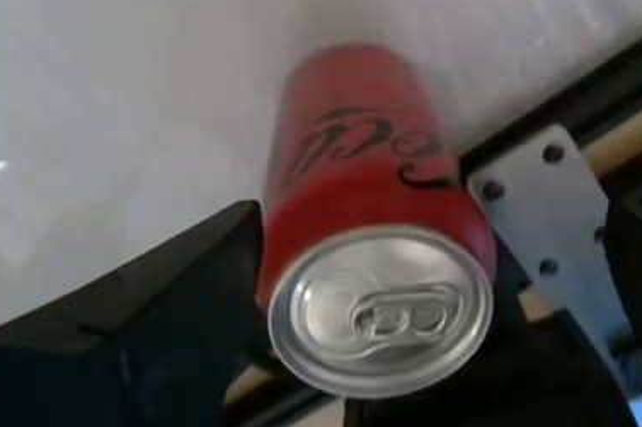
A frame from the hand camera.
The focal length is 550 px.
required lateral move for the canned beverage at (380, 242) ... left
